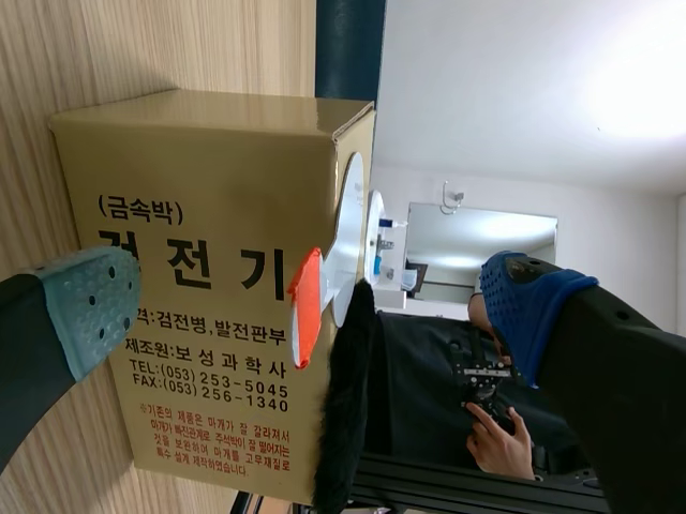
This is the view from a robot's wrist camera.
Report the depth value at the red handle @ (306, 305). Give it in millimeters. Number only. 102
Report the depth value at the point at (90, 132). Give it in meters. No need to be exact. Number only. 0.14
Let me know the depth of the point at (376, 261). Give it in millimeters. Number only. 2634
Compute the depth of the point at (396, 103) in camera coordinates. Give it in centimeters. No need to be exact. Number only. 200
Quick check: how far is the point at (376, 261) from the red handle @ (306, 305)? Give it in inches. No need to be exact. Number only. 100
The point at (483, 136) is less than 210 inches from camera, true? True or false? true
